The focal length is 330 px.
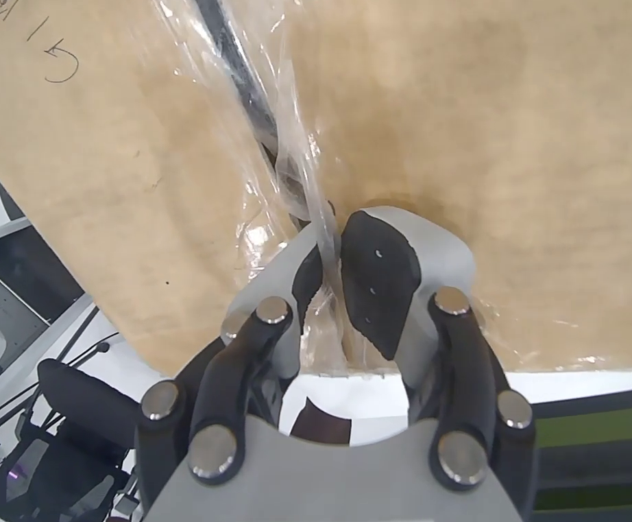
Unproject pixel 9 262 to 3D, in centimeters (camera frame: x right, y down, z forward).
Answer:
(-62.9, 0.4, 69.4)

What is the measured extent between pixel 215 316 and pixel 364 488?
131 mm

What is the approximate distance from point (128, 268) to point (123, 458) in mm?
1556

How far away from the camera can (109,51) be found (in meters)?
0.108

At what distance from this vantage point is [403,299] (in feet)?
0.322

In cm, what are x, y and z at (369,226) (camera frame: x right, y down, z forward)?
(1.7, -1.1, 10.7)

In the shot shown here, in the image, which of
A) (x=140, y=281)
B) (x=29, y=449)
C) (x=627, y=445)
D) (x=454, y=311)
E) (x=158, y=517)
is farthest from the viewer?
(x=29, y=449)

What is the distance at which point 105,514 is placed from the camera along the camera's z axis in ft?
4.291

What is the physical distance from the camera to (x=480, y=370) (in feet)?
0.237

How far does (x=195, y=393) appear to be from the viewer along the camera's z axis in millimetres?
78

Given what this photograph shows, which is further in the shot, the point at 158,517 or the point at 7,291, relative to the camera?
the point at 7,291

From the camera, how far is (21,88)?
11.7cm

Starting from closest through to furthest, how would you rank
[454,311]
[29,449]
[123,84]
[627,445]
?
1. [454,311]
2. [123,84]
3. [627,445]
4. [29,449]

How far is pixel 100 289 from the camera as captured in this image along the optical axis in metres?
0.171

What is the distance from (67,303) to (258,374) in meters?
0.861

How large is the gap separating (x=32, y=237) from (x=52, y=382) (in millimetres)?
720

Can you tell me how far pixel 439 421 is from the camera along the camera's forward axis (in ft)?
0.209

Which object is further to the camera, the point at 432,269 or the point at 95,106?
the point at 95,106

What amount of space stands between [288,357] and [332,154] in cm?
7.3

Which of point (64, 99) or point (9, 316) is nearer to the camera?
point (64, 99)

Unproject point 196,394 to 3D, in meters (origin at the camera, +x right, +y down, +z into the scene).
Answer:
(-0.027, 0.030, 0.078)

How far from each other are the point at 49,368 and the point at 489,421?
1.454 meters

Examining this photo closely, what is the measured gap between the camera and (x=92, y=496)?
131.0 centimetres
